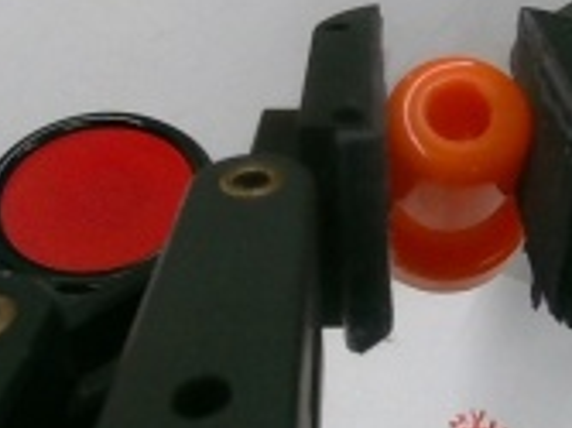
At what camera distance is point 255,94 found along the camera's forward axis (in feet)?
0.916

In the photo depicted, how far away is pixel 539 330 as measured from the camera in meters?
0.221

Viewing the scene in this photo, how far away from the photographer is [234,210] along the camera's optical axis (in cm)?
7.2

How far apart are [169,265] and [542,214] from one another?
0.048 meters

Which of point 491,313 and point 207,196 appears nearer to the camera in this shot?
point 207,196

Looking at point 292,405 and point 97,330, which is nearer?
point 292,405

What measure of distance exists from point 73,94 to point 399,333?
14.4 centimetres

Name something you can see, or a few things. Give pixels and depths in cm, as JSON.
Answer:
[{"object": "orange stamp", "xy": [457, 172], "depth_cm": 9.4}]

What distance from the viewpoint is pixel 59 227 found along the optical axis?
224 mm

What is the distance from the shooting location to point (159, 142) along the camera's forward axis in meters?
0.245

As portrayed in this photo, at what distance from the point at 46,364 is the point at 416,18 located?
0.280 meters

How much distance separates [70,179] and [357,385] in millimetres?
105

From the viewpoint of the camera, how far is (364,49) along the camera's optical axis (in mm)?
94

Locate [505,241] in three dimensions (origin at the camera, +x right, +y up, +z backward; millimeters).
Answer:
(31, -4, -101)

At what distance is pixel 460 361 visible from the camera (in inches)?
8.43

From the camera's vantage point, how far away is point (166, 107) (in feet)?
0.894

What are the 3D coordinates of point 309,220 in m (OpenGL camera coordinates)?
(0.002, -0.001, -0.071)

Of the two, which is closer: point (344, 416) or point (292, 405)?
point (292, 405)
